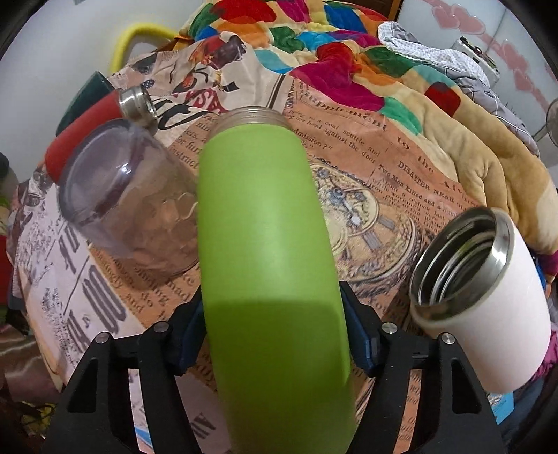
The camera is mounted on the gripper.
- sensor-to-spot at (198, 68) distance: 26.8 centimeters.
- the spot at (156, 133) distance from lens: 17.1 centimeters.
- distance between the spot at (124, 84) and the spot at (133, 204): 56.1 centimeters.
- measured depth of the spot at (114, 147): 6.6 centimeters.
- the spot at (254, 383) depth estimate: 6.5 centimeters.
